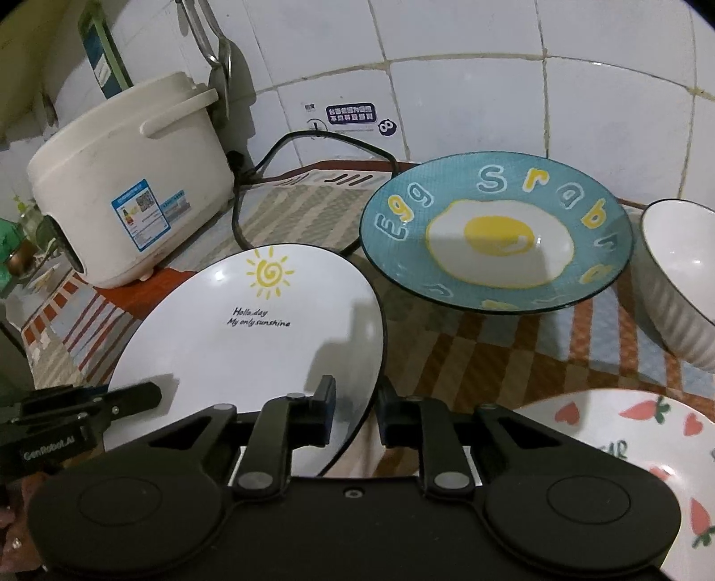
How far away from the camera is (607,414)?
0.345ft

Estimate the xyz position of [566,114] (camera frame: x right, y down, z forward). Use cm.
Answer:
(19.3, -17.6, 21.5)

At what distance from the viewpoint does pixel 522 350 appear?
0.167 m

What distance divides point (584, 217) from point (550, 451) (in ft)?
0.734

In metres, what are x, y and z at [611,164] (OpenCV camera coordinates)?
(0.246, -0.138, 0.221)

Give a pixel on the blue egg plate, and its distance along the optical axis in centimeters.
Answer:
[496, 233], 22.9 centimeters

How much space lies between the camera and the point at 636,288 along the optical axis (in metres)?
0.166

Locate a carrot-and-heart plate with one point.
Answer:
(626, 447)

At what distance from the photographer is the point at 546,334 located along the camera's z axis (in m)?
0.169

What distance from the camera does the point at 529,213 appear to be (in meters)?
0.236

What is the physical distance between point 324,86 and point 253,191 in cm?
17.2

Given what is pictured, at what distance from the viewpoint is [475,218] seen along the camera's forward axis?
24.7 centimetres

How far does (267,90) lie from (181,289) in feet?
0.919

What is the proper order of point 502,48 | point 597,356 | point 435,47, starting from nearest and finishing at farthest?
point 597,356
point 502,48
point 435,47

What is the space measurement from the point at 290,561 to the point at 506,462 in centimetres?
4.8

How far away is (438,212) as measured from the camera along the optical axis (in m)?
0.264

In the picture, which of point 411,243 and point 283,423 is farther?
point 411,243

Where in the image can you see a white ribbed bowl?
(679, 286)

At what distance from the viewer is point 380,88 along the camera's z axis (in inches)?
11.38

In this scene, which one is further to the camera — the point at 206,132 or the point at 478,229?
the point at 206,132
